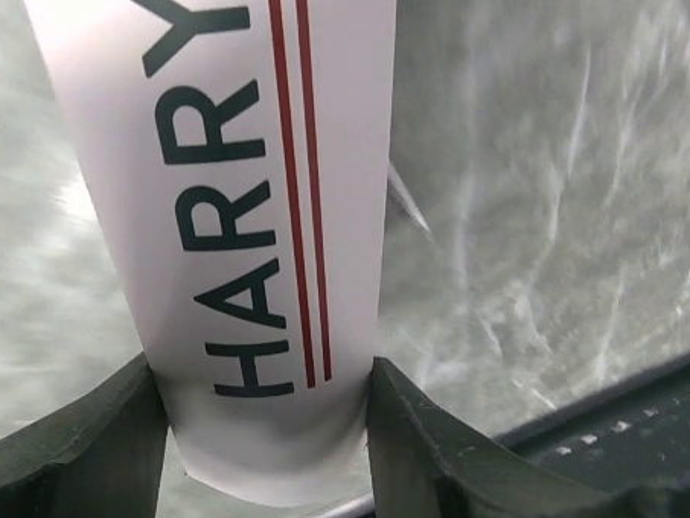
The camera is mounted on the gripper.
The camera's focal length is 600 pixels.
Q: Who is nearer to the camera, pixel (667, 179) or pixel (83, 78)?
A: That's pixel (83, 78).
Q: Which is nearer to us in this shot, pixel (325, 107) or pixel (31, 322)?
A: Going with pixel (325, 107).
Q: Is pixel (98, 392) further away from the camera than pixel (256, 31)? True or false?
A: true
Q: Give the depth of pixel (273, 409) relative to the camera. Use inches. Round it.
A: I'd estimate 5 in.
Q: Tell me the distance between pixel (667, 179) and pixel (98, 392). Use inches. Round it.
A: ~7 in
